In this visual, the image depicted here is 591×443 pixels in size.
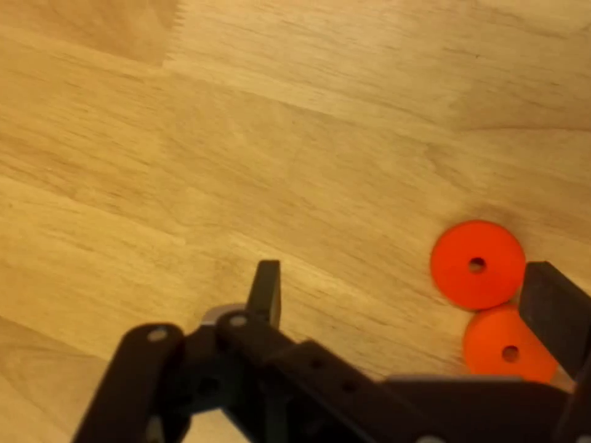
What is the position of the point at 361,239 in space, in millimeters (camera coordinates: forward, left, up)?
(201, -29, -8)

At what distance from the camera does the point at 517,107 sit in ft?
0.59

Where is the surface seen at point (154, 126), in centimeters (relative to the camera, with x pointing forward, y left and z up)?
(22.2, 6.8, 4.6)

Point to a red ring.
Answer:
[473,283]

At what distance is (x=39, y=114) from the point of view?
23.8 centimetres

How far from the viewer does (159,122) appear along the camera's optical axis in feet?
0.73

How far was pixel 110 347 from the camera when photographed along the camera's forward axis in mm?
240

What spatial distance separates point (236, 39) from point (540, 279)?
6.33 inches

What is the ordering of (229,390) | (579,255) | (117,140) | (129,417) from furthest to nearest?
(117,140) > (579,255) > (229,390) > (129,417)

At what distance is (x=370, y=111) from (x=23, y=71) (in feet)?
0.59

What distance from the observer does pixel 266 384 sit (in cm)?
9.5

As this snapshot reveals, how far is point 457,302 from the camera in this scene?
0.18 meters

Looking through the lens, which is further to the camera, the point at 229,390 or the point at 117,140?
the point at 117,140

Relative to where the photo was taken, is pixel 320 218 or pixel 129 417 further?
pixel 320 218

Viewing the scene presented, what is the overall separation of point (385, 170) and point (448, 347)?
8.3cm

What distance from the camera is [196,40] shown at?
0.698 feet

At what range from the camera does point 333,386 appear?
3.33 inches

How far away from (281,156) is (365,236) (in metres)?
0.05
